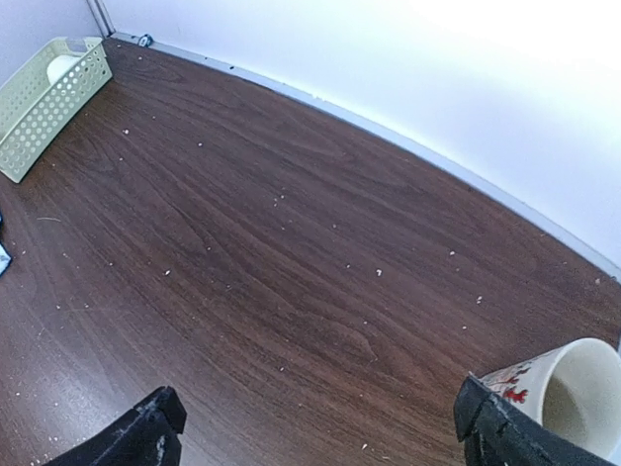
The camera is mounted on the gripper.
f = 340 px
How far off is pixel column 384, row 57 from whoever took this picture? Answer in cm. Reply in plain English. From the viewpoint of this photo, pixel column 384, row 57 is 36 centimeters away.
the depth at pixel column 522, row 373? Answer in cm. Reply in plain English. Relative to the camera, pixel column 522, row 373 sits at a depth of 19 centimeters.
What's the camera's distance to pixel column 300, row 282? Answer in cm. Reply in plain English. The distance between the lens and pixel column 300, row 282 is 33 centimeters.
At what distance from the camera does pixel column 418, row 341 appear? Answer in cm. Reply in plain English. From where the picture was taken, pixel column 418, row 341 is about 30 centimeters away.
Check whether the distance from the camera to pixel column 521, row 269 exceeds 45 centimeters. Nope
